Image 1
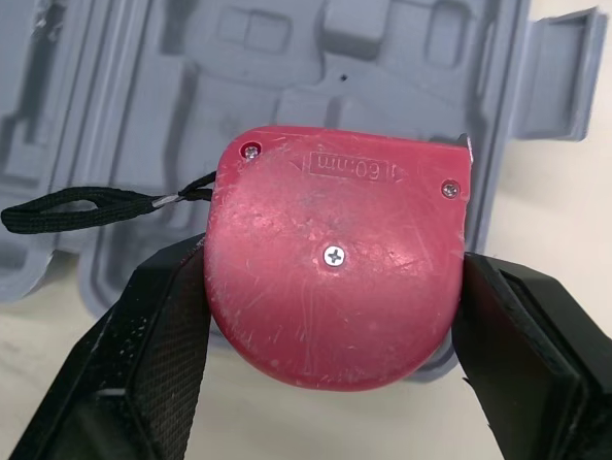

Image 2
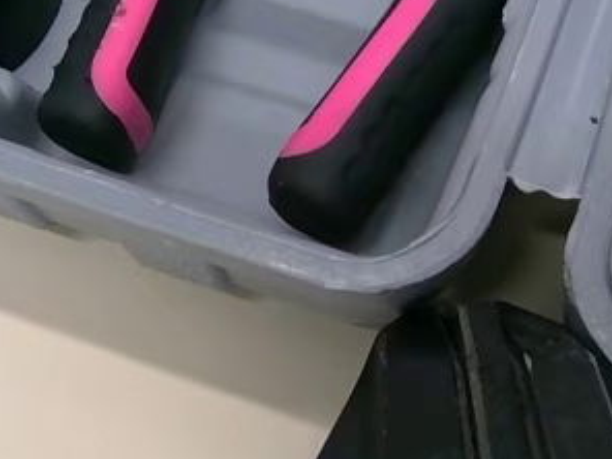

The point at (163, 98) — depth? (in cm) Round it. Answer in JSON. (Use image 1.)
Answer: {"value_cm": 12}
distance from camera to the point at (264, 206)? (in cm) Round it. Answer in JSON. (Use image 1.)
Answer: {"value_cm": 9}
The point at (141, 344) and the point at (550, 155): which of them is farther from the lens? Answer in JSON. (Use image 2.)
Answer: {"value": "point at (141, 344)"}
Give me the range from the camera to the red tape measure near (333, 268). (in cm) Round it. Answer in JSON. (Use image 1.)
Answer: {"value_cm": 8}
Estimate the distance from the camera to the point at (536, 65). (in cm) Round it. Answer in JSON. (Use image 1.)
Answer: {"value_cm": 12}
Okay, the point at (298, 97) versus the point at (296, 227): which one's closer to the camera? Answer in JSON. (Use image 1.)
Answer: {"value": "point at (296, 227)"}
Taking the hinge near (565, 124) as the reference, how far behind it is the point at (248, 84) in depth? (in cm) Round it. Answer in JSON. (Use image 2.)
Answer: {"value_cm": 3}
